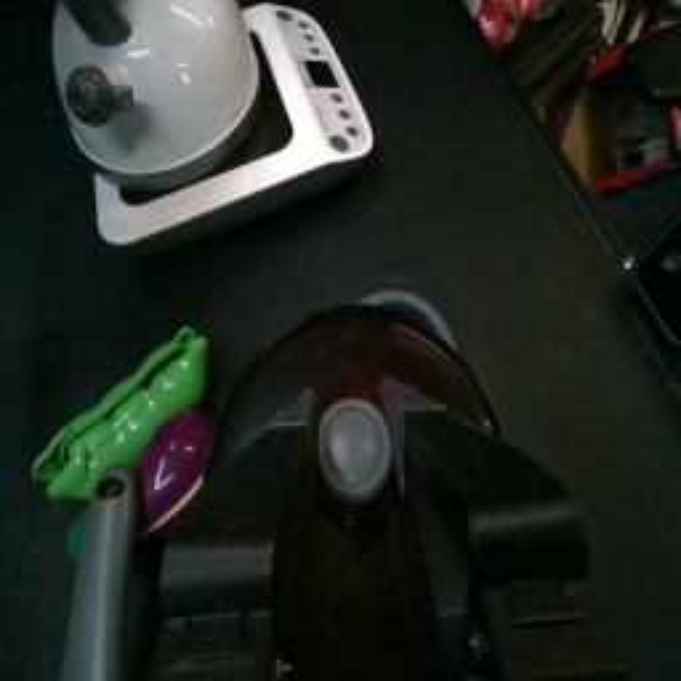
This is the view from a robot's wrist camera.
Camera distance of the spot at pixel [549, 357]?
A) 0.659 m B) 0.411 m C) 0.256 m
C
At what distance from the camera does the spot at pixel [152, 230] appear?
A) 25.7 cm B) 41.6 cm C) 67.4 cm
A
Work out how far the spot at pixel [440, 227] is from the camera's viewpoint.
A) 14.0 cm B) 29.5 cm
B
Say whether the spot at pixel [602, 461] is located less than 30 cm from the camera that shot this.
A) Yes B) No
A
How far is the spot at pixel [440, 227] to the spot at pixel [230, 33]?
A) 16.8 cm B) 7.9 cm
A
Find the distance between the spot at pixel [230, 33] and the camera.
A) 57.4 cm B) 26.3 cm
B
